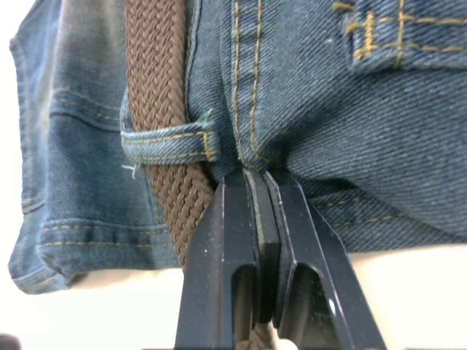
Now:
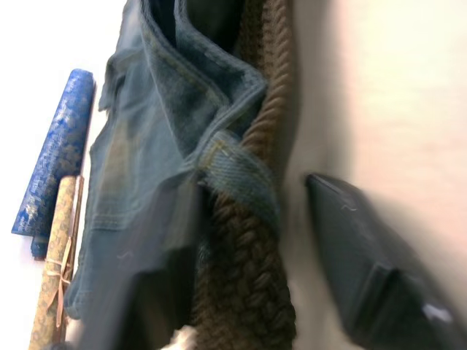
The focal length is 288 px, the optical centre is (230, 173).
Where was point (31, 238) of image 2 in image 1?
out of view
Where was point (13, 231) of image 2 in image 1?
out of view
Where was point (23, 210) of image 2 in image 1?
out of view
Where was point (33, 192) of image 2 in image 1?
out of view
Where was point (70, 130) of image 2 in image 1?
out of view
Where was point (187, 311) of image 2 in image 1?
on the gripper
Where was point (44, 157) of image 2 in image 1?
out of view
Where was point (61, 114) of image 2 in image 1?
out of view
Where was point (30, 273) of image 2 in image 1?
out of view
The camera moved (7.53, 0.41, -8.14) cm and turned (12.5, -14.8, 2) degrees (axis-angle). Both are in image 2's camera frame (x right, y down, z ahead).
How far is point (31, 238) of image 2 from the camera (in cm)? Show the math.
In image 1: out of view, so can't triangulate
Estimated depth ~ 54.1 cm
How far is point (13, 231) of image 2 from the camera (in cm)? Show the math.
In image 1: out of view, so can't triangulate
Estimated depth ~ 49.9 cm
